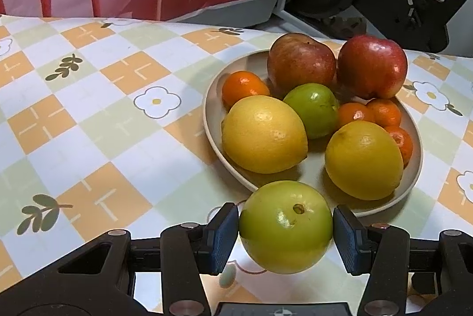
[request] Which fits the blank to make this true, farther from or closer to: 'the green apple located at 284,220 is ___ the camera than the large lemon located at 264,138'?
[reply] closer to
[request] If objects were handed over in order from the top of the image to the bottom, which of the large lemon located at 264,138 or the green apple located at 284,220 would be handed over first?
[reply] the large lemon
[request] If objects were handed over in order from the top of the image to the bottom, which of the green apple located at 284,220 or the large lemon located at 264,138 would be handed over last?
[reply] the green apple
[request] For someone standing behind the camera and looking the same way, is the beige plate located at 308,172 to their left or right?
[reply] right
